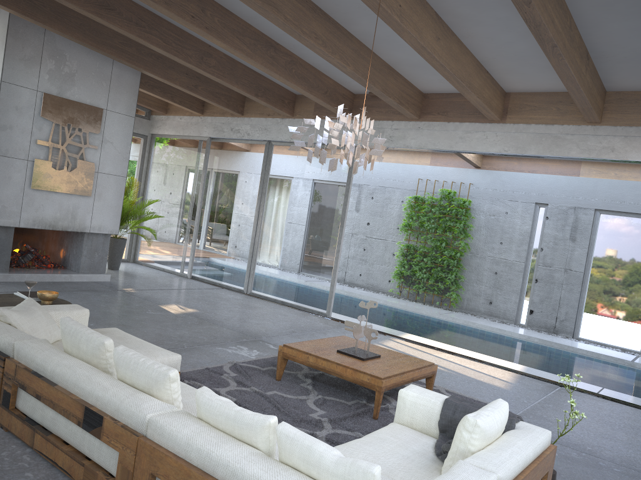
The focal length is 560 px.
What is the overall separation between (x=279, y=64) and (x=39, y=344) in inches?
193

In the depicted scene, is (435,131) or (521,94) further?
(435,131)

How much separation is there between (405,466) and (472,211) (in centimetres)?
941

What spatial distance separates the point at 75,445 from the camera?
9.56ft

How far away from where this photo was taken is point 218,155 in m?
10.5

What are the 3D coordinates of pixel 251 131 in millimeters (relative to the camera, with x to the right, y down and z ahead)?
(-1214, -1924, 9834)

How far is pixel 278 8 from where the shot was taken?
5321 millimetres

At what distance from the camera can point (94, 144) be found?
27.7 ft

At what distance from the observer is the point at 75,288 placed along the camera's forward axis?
799 cm

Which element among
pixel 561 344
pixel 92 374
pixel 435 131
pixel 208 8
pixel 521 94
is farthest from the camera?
pixel 561 344

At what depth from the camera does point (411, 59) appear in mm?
6706

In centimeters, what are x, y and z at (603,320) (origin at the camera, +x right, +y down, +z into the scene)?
(522, 149, 1025)

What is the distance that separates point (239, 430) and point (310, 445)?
386 millimetres

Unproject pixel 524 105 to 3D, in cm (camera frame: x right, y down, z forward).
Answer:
(258, -170, 700)

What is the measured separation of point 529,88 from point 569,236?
4.71 metres

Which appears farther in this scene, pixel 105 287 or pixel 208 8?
pixel 105 287

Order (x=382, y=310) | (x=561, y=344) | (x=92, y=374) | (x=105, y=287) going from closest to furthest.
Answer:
(x=92, y=374)
(x=105, y=287)
(x=561, y=344)
(x=382, y=310)

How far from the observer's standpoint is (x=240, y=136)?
10006 millimetres

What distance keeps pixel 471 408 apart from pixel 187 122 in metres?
8.91

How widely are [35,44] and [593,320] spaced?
1027cm

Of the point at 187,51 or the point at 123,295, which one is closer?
the point at 187,51

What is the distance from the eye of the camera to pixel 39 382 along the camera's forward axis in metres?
3.12

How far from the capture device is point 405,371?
4.79 m
